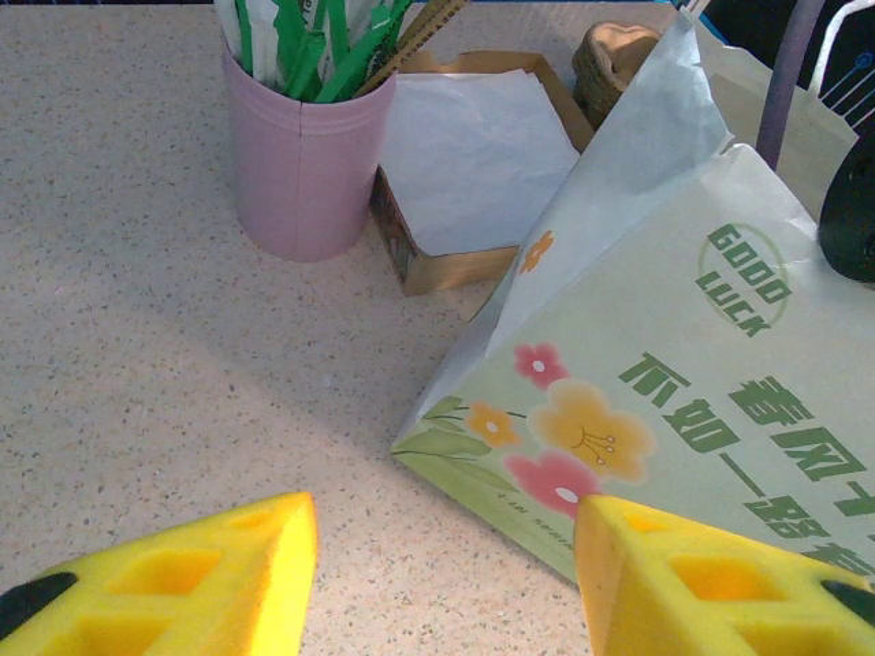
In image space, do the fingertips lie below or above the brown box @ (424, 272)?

below

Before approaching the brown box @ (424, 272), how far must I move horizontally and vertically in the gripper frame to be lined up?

left 0.017 m; down 0.074 m

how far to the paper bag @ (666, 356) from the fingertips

0.119 m

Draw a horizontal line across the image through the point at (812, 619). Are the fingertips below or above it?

above

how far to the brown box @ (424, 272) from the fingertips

0.320 m

